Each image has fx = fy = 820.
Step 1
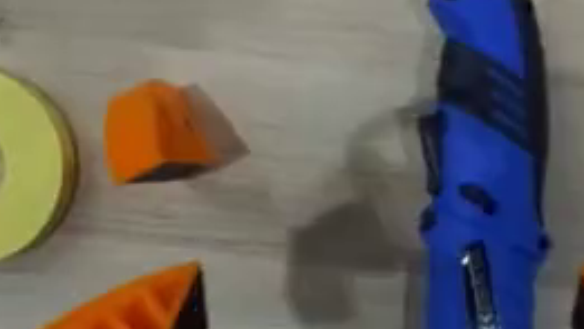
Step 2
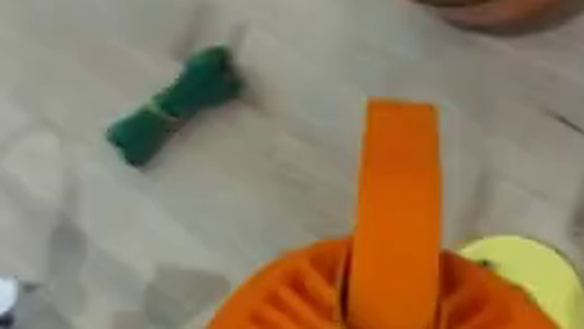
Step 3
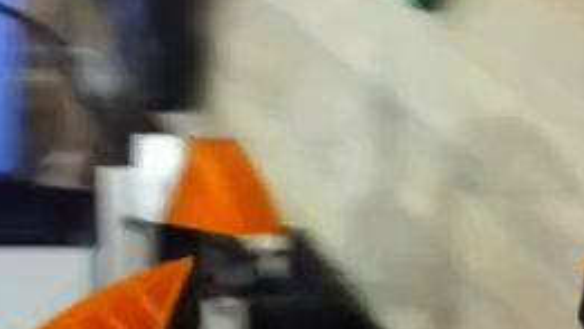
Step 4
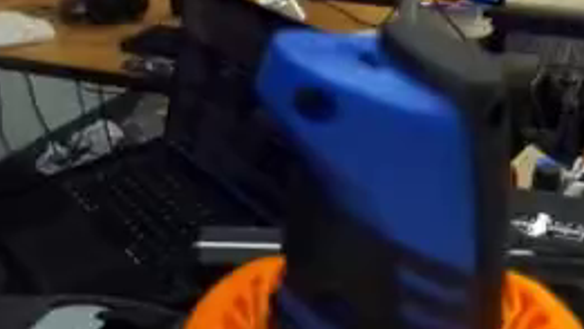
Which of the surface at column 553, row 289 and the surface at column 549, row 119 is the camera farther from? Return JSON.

{"answer": "surface at column 549, row 119"}

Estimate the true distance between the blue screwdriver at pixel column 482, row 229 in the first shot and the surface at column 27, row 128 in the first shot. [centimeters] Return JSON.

{"answer_cm": 20.6}

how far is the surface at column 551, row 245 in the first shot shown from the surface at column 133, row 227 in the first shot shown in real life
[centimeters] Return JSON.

{"answer_cm": 19.2}

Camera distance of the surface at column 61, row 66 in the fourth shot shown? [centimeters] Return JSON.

{"answer_cm": 172.5}

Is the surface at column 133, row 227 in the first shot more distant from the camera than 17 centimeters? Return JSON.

{"answer": true}

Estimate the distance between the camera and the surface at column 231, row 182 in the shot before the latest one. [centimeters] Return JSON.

{"answer_cm": 33.4}

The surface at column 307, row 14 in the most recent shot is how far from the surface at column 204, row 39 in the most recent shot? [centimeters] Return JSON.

{"answer_cm": 106.8}

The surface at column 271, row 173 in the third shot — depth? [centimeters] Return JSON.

{"answer_cm": 71.6}

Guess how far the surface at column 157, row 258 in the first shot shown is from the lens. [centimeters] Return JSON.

{"answer_cm": 39.1}

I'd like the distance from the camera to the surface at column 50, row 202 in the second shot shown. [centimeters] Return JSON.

{"answer_cm": 60.3}

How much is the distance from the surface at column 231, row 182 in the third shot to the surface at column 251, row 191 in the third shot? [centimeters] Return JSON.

{"answer_cm": 0.9}

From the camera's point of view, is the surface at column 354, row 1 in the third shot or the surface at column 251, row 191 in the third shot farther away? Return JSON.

{"answer": "surface at column 354, row 1 in the third shot"}

